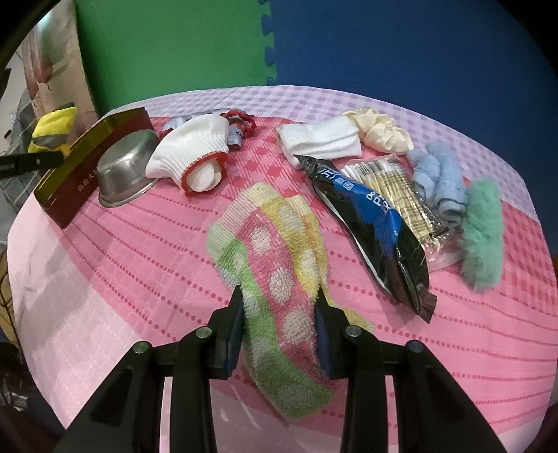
Q: I want to know how far point (176, 330) is from the camera. (in metres) Return JSON.
A: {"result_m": 0.131}
Q: Which one is more distant from the lens: point (151, 110) or point (380, 161)? Return JSON.
A: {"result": "point (151, 110)"}
Q: How far off is point (293, 371) from whoever took this picture, in metres? Return JSON.
A: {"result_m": 0.091}
Q: Tell me the distance between the camera and point (407, 76). (in metres) Return JSON.
A: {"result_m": 0.250}
Q: Guess how far point (112, 169) is from the lens. (in metres) Return JSON.
A: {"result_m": 0.187}
